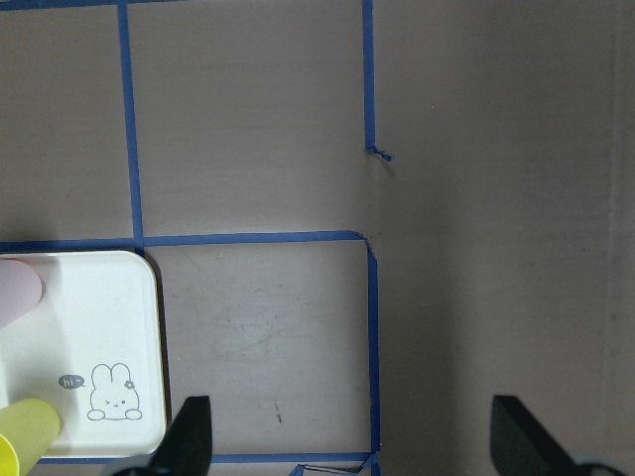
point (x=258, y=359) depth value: 486 mm
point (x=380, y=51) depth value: 447 mm
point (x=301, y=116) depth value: 456 mm
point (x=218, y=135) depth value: 461 mm
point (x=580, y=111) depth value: 448 mm
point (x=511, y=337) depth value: 475 mm
